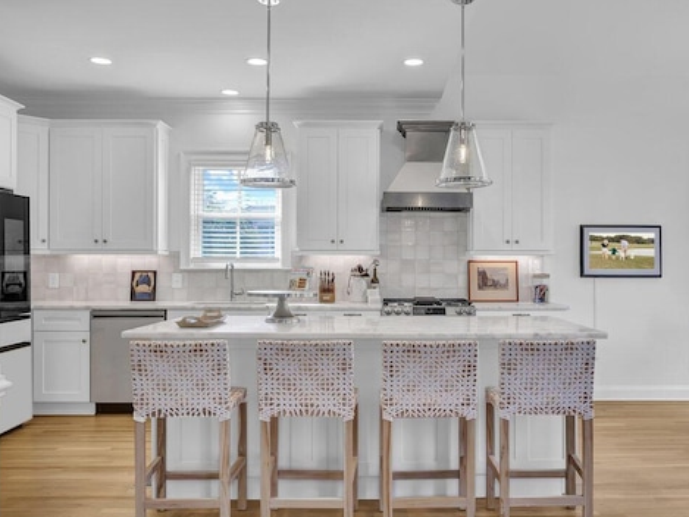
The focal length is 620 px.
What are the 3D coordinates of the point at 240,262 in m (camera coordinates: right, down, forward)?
(-0.98, 0.04, 5.91)

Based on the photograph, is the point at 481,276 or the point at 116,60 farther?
the point at 481,276

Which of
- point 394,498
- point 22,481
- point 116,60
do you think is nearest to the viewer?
point 394,498

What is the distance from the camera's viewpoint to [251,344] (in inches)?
131

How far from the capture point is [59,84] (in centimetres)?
547

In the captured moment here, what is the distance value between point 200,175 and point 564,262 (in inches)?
140

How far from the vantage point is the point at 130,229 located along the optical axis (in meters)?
5.59

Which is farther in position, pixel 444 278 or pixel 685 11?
pixel 444 278

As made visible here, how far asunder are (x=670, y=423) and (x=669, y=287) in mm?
1480

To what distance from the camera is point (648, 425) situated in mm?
4768

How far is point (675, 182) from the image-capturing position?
5716 millimetres

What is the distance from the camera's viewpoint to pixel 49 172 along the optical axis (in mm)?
5585

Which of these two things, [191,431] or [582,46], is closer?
[191,431]

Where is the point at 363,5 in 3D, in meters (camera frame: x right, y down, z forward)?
(0.11, -1.47, 3.60)

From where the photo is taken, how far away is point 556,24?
4623 millimetres

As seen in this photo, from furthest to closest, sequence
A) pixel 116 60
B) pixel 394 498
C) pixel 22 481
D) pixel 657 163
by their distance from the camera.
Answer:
pixel 657 163 > pixel 116 60 > pixel 22 481 > pixel 394 498

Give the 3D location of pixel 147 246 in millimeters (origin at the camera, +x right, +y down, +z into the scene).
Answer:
(-1730, -109, 5576)

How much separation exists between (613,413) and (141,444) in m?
3.97

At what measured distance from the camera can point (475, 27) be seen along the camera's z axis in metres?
4.65

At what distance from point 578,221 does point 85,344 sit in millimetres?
4551

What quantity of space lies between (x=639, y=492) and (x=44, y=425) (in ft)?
14.5

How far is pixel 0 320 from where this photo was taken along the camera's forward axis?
4.71m

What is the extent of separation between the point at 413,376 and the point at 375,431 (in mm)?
586
